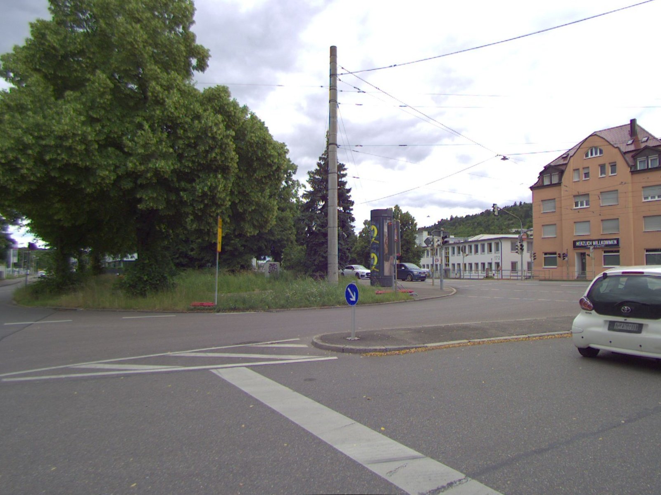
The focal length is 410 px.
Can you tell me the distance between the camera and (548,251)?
51.2 meters

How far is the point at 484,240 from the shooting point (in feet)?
231

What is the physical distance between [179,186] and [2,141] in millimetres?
5505

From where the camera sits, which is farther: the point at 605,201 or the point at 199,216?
the point at 605,201

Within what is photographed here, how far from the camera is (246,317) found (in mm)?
11743

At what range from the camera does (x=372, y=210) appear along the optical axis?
26.1 meters

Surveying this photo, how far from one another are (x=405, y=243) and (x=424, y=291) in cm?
5668

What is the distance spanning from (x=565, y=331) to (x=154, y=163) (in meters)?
13.7

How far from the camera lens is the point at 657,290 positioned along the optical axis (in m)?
5.14

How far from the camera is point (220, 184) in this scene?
1608cm

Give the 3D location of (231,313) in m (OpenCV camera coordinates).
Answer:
(-3.15, 2.05, 13.29)

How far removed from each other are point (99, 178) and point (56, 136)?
5.87 feet

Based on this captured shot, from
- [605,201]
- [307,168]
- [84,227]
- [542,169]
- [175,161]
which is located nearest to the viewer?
[175,161]

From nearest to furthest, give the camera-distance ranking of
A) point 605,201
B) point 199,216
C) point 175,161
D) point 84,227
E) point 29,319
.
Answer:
point 29,319
point 175,161
point 199,216
point 84,227
point 605,201

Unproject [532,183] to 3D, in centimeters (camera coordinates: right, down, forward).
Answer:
(2675, -811, 5243)

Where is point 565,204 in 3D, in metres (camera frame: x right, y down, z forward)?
(29.29, -5.16, 49.17)

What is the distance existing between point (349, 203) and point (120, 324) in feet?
76.2

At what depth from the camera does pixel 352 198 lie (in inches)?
1297

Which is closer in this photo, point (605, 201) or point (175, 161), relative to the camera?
point (175, 161)

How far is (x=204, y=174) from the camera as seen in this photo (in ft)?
53.2

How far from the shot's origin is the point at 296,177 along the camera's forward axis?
4899cm

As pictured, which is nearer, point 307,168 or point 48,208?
point 48,208

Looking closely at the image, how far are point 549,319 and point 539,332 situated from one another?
1.69 m
